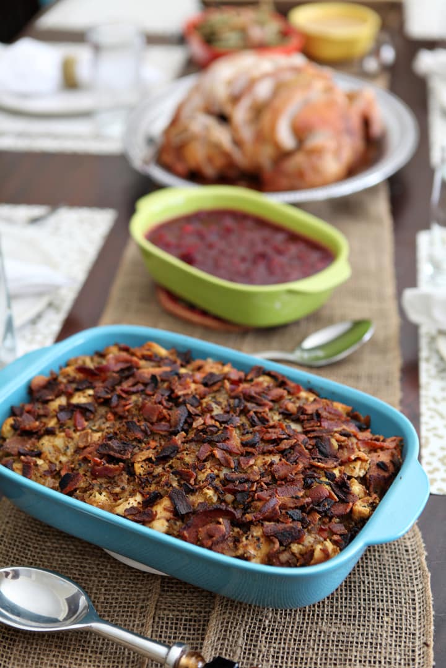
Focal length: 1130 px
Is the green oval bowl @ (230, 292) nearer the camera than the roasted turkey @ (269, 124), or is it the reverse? green oval bowl
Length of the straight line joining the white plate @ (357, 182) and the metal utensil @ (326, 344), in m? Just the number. 0.284
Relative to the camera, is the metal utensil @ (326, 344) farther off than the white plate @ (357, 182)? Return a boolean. False
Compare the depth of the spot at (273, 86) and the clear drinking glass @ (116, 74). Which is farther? clear drinking glass @ (116, 74)
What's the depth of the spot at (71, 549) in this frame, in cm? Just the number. 105.1
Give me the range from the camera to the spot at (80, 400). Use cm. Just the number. 108.6
